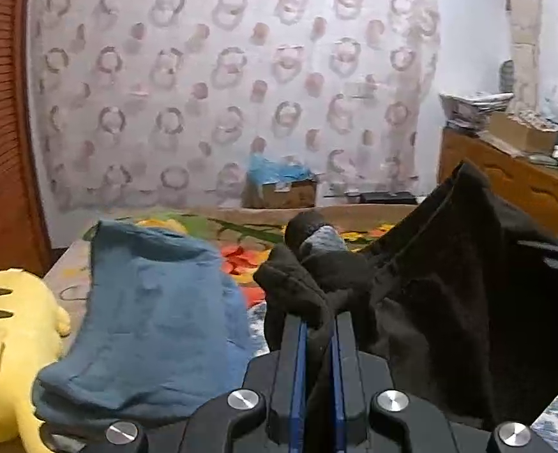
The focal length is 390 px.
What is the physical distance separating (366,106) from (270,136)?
551mm

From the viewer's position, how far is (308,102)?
79.09 inches

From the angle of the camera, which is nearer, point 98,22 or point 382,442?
point 382,442

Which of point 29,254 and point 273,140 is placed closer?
point 29,254

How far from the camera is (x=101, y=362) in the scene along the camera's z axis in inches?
9.52

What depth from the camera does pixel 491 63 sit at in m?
2.018

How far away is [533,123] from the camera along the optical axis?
5.358 feet

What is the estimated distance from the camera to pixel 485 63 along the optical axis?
6.618ft

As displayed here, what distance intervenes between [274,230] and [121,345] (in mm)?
1046

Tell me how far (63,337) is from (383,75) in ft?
6.388

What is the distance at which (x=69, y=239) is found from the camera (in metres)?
2.112

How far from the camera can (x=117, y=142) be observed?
195.4cm

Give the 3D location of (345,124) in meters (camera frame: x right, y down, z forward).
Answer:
(0.355, -0.553, 2.075)

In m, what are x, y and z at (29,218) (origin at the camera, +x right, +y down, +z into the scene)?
(-0.750, -0.024, 1.014)

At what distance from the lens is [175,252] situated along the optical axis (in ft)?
1.159

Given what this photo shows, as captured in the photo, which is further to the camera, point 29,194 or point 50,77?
point 50,77

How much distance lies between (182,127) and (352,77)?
3.064 ft
